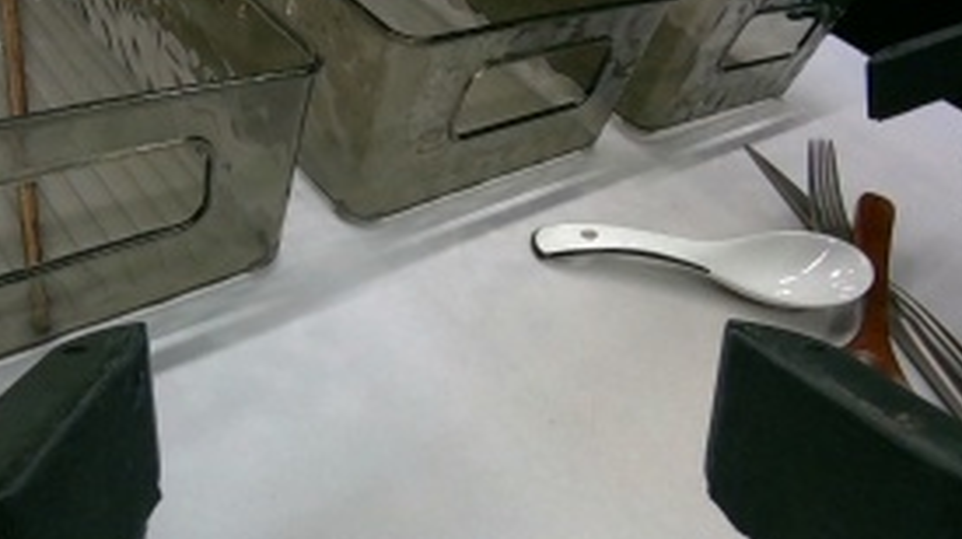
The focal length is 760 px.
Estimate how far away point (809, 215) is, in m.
0.359
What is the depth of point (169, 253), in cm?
22.2
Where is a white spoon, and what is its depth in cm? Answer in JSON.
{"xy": [736, 260], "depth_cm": 30.3}
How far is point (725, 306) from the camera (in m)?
0.302
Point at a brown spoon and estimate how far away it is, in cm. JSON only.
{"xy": [876, 250], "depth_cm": 32.6}
